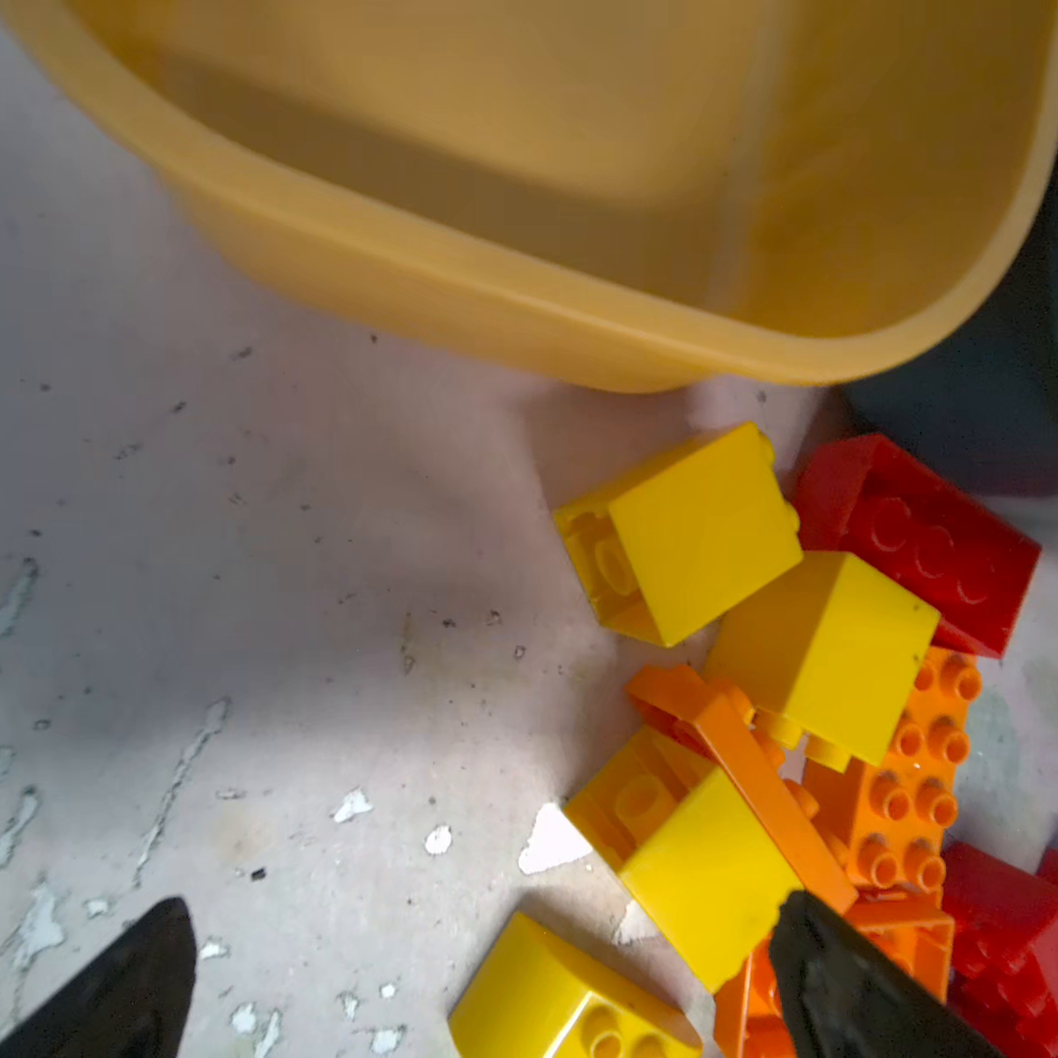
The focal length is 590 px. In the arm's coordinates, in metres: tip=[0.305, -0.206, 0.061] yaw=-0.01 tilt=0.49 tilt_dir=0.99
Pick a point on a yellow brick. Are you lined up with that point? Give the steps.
Yellow brick: pixel (682, 534)
Spot straight below the gripper: (417, 786)
Error right in the image ~ 0.049 m
Error up in the image ~ 0.056 m
Image right, in the arm's axes = (cos(yaw), sin(yaw)) = (cos(-0.01), sin(-0.01)) = (1.000, -0.010)
Image up, in the arm's axes = (-sin(yaw), cos(yaw)) = (0.010, 1.000)
Move = error right * image right + error up * image up = 0.049 * (1.000, -0.010) + 0.056 * (0.010, 1.000) = (0.050, 0.056) m
Target = tip + move = (0.305, -0.206) + (0.050, 0.056) = (0.355, -0.150) m
Length of the move = sqrt(0.050**2 + 0.056**2) = 0.075 m
Lined up (within 0.02 m)? 0.075 >= 0.02, so no
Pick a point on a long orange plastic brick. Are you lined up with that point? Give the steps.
Long orange plastic brick: pixel (706, 714)
Spot straight below the gripper: (417, 786)
Error right in the image ~ 0.057 m
Error up in the image ~ 0.021 m
Image right, in the arm's axes = (cos(yaw), sin(yaw)) = (cos(-0.01), sin(-0.01)) = (1.000, -0.010)
Image up, in the arm's axes = (-sin(yaw), cos(yaw)) = (0.010, 1.000)
Move = error right * image right + error up * image up = 0.057 * (1.000, -0.010) + 0.021 * (0.010, 1.000) = (0.057, 0.020) m
Target = tip + move = (0.305, -0.206) + (0.057, 0.020) = (0.362, -0.186) m
Length of the move = sqrt(0.057**2 + 0.020**2) = 0.060 m
Lined up (within 0.02 m)? 0.060 >= 0.02, so no
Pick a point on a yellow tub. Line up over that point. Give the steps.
Yellow tub: pixel (606, 192)
Spot straight below the gripper: (417, 786)
Error right in the image ~ 0.045 m
Error up in the image ~ 0.133 m
Image right, in the arm's axes = (cos(yaw), sin(yaw)) = (cos(-0.01), sin(-0.01)) = (1.000, -0.010)
Image up, in the arm's axes = (-sin(yaw), cos(yaw)) = (0.010, 1.000)
Move = error right * image right + error up * image up = 0.045 * (1.000, -0.010) + 0.133 * (0.010, 1.000) = (0.046, 0.133) m
Target = tip + move = (0.305, -0.206) + (0.046, 0.133) = (0.351, -0.073) m
Length of the move = sqrt(0.046**2 + 0.133**2) = 0.141 m
Lined up before moving (within 0.02 m)? 0.141 >= 0.02, so no
